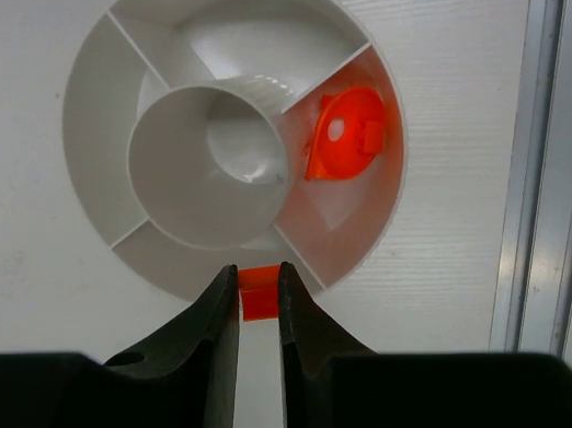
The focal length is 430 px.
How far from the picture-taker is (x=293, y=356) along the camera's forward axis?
0.245 ft

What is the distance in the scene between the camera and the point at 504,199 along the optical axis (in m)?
0.261

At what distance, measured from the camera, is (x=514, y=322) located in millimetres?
295

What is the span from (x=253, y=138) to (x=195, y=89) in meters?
0.096

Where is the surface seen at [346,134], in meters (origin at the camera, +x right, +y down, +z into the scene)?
(0.031, -0.040, 0.221)

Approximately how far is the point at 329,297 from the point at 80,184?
176mm

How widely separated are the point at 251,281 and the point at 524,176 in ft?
0.668

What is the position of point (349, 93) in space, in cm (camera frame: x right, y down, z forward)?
(3.1, -5.9, 21.3)

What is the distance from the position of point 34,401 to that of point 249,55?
0.234 metres

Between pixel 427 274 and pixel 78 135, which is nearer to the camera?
pixel 78 135

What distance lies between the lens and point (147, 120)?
157 mm

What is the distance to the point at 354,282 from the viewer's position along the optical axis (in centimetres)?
29.3

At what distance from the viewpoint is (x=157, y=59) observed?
17.9cm

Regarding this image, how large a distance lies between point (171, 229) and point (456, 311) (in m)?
0.207

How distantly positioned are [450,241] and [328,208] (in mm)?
84

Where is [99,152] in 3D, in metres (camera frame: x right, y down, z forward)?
(-0.090, -0.030, 0.207)

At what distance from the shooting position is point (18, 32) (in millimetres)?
270

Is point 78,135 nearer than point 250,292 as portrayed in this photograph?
No

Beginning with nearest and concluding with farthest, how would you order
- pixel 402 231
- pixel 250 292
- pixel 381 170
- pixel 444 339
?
1. pixel 250 292
2. pixel 381 170
3. pixel 402 231
4. pixel 444 339

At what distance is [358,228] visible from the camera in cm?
21.8

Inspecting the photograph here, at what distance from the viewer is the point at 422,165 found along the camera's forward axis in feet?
0.858

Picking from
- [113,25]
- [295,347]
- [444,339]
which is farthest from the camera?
[444,339]

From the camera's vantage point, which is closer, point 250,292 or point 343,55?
point 250,292
